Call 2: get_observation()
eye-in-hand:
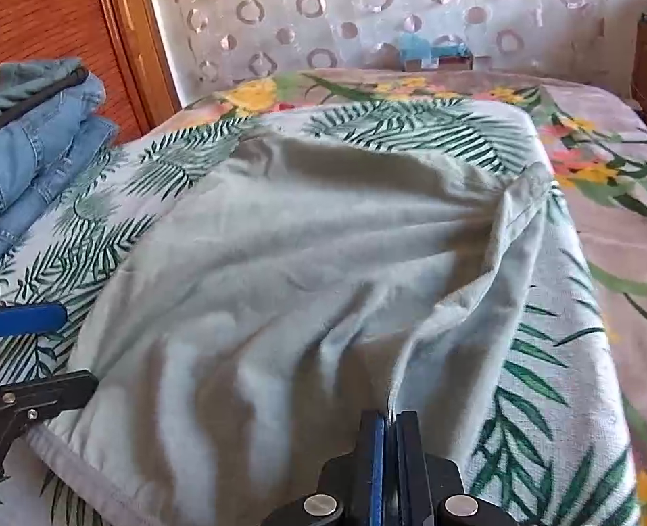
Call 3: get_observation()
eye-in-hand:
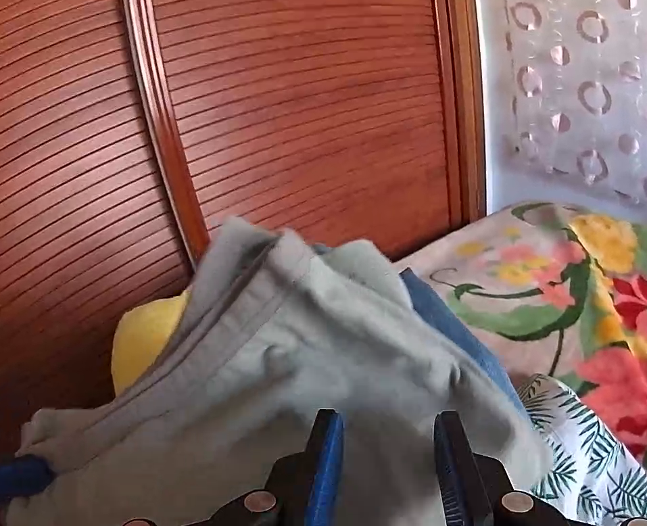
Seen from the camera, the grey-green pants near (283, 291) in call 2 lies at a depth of 19.2 centimetres.
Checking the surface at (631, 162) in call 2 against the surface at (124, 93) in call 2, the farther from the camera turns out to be the surface at (124, 93) in call 2.
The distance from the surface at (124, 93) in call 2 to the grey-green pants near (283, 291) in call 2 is 143.6 centimetres.
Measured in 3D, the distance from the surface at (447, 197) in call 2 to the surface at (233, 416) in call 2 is 16.8 centimetres.
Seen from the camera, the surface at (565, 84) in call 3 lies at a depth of 153.5 centimetres.
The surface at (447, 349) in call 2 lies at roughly 15.8 centimetres from the camera.
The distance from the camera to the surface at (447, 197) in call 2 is 23.7 centimetres.
